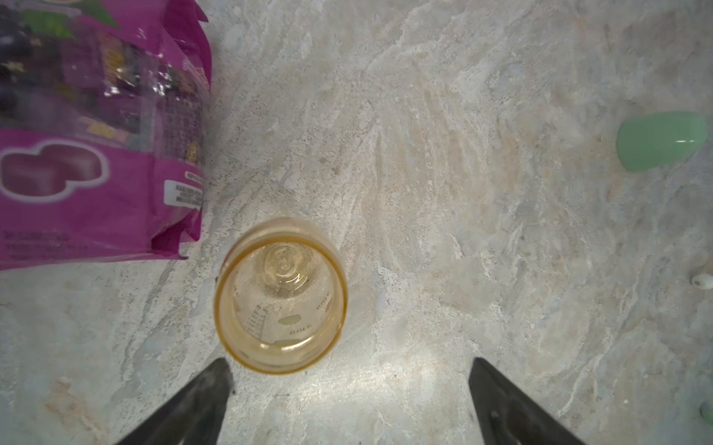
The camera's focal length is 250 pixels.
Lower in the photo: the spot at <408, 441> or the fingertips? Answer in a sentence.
The spot at <408, 441> is lower in the photo.
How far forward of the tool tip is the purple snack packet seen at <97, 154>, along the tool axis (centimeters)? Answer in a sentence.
Only counting the approach direction, the purple snack packet seen at <97, 154> is forward of the fingertip plane by 5.8cm.
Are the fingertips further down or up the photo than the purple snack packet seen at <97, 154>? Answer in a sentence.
The fingertips are further down in the photo.
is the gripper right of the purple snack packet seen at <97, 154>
yes
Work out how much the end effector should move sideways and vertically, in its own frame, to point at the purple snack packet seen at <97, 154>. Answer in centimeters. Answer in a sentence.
The alignment correction needed for the purple snack packet seen at <97, 154> in the end effector's frame is 12.1cm to the left and 6.3cm up.
